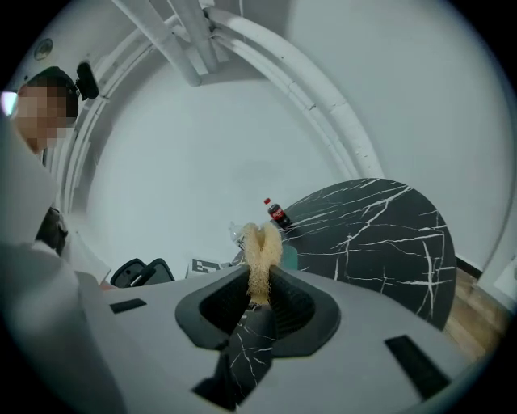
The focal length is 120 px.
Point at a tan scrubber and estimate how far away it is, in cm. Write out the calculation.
Pixel: (264, 258)
Endpoints: (247, 263), (280, 262)
Span in pixels = sqrt((280 - 247)^2 + (263 - 262)^2) = 33 px
True span ≈ 3.0 cm
Distance = focal length * true span / span in pixels = 120 * 3.0 / 33 = 10.9 cm
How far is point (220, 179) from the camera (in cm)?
88.5
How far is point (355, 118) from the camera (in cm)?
33.7
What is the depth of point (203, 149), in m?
0.833
